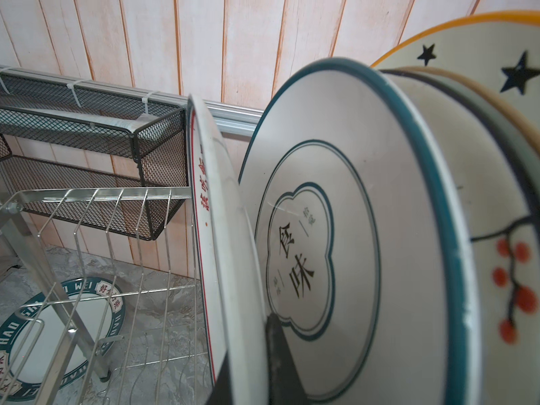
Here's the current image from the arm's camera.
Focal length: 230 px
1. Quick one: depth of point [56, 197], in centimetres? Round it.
about 21 centimetres
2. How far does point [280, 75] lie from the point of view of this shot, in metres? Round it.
about 0.32 metres
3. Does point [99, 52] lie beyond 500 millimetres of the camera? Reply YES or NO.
NO
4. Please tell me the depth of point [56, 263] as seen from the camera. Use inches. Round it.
about 20 inches
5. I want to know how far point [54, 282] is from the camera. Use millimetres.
about 236 millimetres
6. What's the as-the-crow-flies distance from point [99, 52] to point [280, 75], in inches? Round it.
about 11 inches
